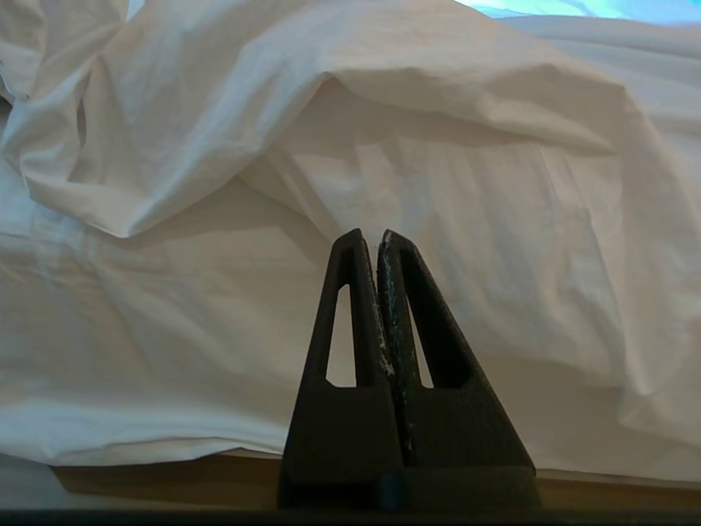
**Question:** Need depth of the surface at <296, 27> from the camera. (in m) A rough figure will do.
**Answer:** approximately 0.29 meters

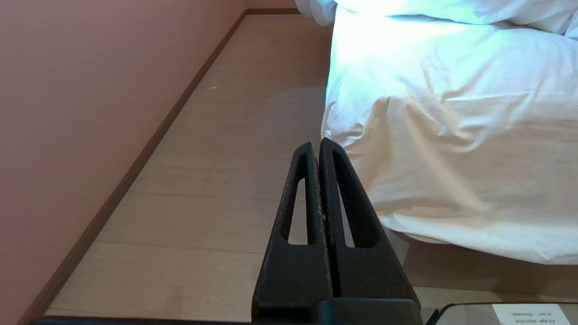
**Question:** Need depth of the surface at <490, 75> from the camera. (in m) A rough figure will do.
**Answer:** approximately 0.41 meters

